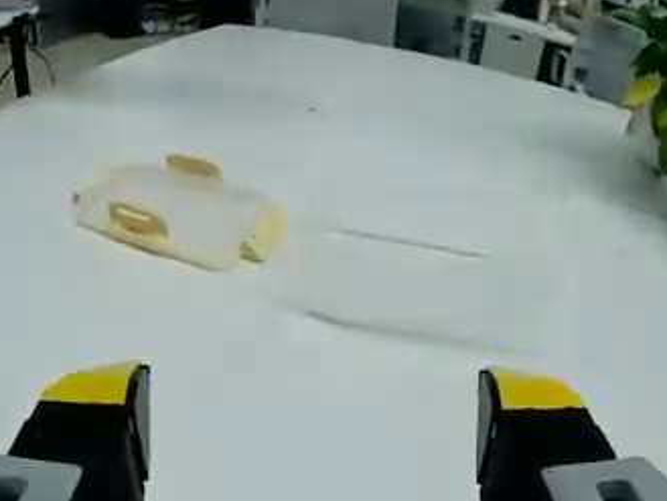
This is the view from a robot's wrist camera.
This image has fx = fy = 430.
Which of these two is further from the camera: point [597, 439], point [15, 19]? point [15, 19]
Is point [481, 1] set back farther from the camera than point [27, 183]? yes
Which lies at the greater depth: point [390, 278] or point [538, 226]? point [538, 226]
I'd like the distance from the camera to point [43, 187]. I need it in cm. 37.9 centimetres
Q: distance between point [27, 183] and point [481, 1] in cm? 334.8 centimetres
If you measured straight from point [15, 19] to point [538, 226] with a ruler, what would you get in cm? 83.1 centimetres
